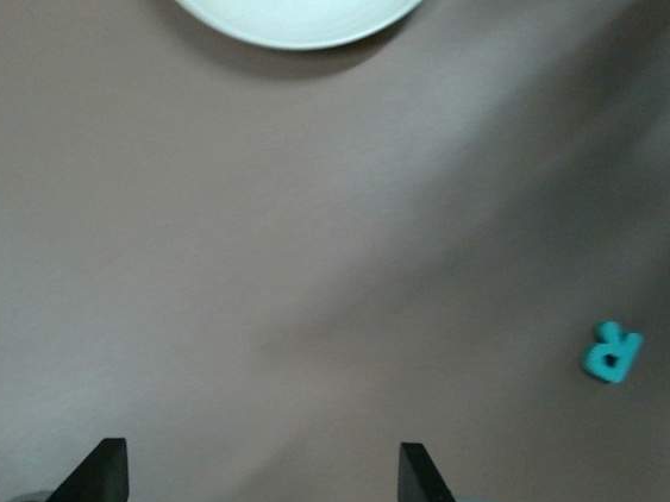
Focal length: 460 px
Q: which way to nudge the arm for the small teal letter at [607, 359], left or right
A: It's right for the small teal letter at [607, 359].
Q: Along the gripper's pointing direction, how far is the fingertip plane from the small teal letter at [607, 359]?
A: I'd say 12.9 cm.
